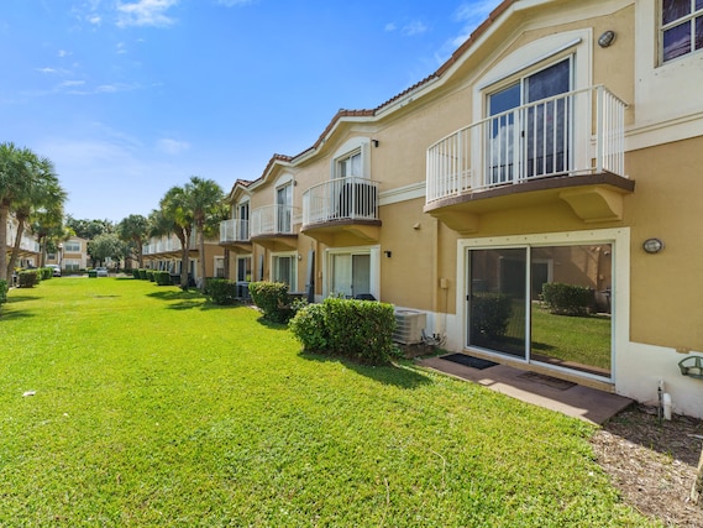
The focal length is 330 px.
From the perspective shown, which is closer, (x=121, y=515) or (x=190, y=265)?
(x=121, y=515)

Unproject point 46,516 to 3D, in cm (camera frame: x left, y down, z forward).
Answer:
(264, 218, 279)

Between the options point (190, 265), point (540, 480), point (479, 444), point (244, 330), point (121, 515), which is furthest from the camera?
point (190, 265)

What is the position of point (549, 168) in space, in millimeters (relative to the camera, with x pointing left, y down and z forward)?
(-4055, -1952, 6702)

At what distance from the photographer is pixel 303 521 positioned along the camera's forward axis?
2.80m

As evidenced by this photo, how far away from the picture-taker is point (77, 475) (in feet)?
10.9

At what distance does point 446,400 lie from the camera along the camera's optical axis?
536 centimetres

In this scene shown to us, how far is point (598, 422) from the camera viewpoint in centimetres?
474

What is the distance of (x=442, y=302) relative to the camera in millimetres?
8891

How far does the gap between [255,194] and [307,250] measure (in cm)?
788

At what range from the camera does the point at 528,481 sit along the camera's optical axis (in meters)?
3.37

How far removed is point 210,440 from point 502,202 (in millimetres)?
6448

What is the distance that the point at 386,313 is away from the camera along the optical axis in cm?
715

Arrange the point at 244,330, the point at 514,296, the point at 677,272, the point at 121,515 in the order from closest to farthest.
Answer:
the point at 121,515
the point at 677,272
the point at 514,296
the point at 244,330

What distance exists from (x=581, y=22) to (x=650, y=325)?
229 inches

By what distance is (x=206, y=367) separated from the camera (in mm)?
6816

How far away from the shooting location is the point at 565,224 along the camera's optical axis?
6500 mm

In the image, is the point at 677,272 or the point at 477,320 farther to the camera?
the point at 477,320

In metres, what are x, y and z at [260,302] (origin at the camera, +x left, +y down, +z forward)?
(3.75, 1.57, 13.28)

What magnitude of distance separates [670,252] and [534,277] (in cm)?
221

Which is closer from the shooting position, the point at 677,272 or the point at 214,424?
the point at 214,424

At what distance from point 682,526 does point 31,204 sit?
2815 centimetres

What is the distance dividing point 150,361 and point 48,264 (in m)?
96.2
